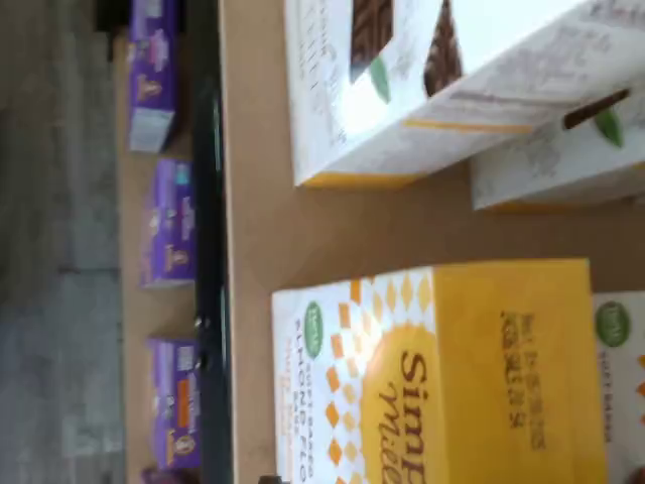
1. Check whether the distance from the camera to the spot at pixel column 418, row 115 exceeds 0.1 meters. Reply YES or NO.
YES
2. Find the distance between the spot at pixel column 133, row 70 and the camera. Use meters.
It's 0.724 meters away.
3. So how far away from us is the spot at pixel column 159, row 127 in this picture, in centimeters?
Somewhere near 78.0 centimeters.
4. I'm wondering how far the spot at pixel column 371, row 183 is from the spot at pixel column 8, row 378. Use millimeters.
That's roughly 798 millimeters.
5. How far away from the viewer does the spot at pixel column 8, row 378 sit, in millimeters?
It's roughly 874 millimeters from the lens.
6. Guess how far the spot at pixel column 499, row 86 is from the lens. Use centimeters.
It's 15.7 centimeters away.
